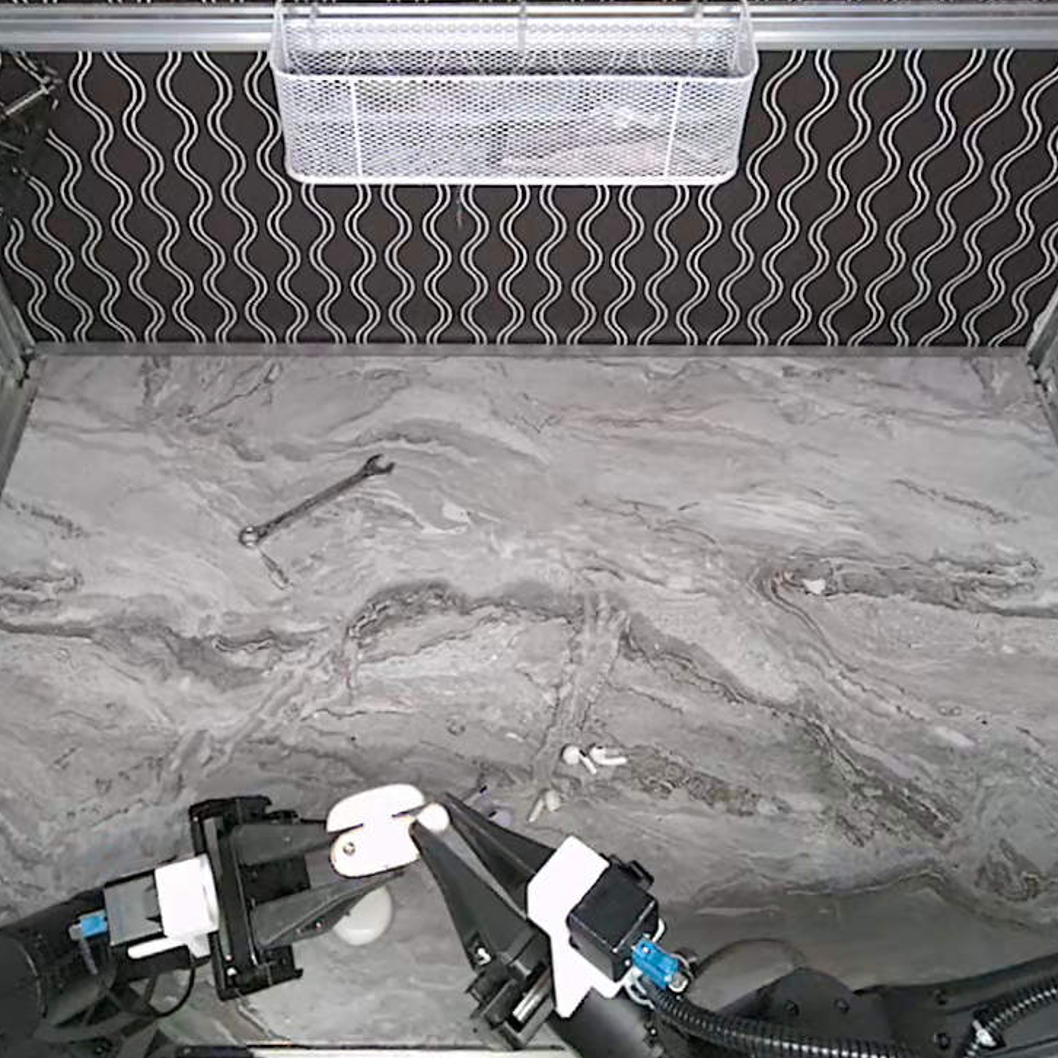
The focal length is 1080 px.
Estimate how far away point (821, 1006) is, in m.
0.454
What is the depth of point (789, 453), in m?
1.138
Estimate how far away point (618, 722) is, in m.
0.949
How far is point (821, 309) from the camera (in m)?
1.231
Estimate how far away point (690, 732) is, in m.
0.947
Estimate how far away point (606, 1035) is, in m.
0.492
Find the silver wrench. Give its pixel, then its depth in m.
(245, 535), 1.070 m
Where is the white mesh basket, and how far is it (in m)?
(433, 86), 0.611 m
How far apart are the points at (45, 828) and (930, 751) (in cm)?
74.8
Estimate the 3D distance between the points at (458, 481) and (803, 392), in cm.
40.2
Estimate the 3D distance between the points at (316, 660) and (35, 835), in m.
0.269
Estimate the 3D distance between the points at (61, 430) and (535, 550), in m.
0.525
